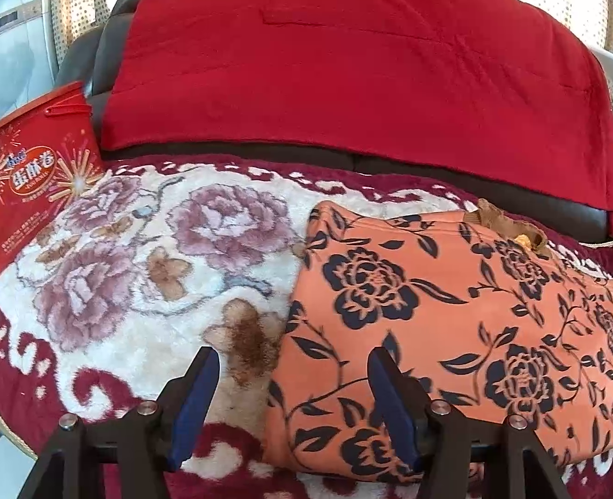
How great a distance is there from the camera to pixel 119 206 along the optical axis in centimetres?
31.3

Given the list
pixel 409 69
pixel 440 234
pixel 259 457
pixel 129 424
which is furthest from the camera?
pixel 409 69

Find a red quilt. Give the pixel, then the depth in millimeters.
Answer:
(362, 66), 397 millimeters

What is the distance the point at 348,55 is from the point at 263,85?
154mm

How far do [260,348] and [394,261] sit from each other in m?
0.132

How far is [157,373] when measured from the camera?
0.172m

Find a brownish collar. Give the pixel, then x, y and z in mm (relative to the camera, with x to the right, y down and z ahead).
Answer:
[505, 229], at (247, -31, 290)

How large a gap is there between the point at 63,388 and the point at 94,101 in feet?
2.015

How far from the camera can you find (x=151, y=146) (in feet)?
1.465

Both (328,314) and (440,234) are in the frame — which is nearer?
(328,314)

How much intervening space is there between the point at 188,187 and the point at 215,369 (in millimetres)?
282

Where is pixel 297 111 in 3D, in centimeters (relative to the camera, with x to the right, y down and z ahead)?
(-1.2, -22.4, 42.2)

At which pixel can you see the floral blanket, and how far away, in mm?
[145,284], 220 mm

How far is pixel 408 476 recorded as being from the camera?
4.79 inches

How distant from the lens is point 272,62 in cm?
40.9

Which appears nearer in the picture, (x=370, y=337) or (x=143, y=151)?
(x=370, y=337)

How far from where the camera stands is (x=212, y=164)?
1.288ft

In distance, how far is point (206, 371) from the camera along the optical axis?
92 millimetres

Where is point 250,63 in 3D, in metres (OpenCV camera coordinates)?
(-0.092, -0.325, 0.411)

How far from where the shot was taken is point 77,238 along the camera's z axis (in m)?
0.265

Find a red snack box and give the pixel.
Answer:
(15, 186)
